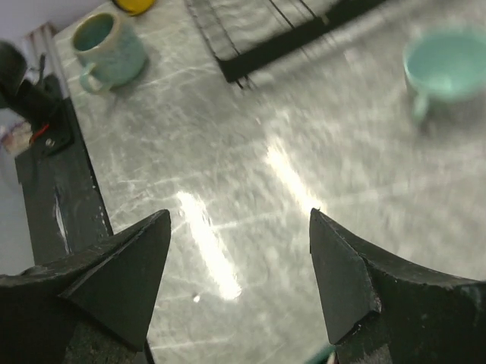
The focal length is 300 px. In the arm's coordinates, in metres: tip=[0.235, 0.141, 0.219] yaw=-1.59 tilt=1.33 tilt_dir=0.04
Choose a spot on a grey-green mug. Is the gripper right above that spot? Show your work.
Grey-green mug: pixel (106, 47)
Where the gripper would land: (289, 275)
Gap right in the picture ≈ -0.253 m
Gap up in the picture ≈ 0.335 m
Picture right, in the arm's axes = (cos(yaw), sin(yaw)) = (cos(-1.59), sin(-1.59)) = (-0.019, -1.000)
Picture up, in the arm's axes = (-sin(yaw), cos(yaw)) = (1.000, -0.019)
Move = gap right * picture right + gap up * picture up = -0.253 * (-0.019, -1.000) + 0.335 * (1.000, -0.019) = (0.340, 0.247) m
Goal = tip + move = (0.235, 0.141) + (0.340, 0.247) = (0.575, 0.388) m
Distance to move = sqrt(0.340^2 + 0.247^2) = 0.420 m
Lined up (within 0.02 m)? 0.420 >= 0.02, so no
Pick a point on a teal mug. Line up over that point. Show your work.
Teal mug: pixel (448, 64)
Where the gripper would land: (289, 275)
Gap right in the picture ≈ 0.205 m
Gap up in the picture ≈ 0.228 m
Picture right, in the arm's axes = (cos(yaw), sin(yaw)) = (cos(-1.59), sin(-1.59)) = (-0.019, -1.000)
Picture up, in the arm's axes = (-sin(yaw), cos(yaw)) = (1.000, -0.019)
Move = gap right * picture right + gap up * picture up = 0.205 * (-0.019, -1.000) + 0.228 * (1.000, -0.019) = (0.224, -0.209) m
Goal = tip + move = (0.235, 0.141) + (0.224, -0.209) = (0.459, -0.068) m
Distance to move = sqrt(0.224^2 + (-0.209)^2) = 0.306 m
Lined up to begin with (within 0.02 m)? 0.306 >= 0.02, so no
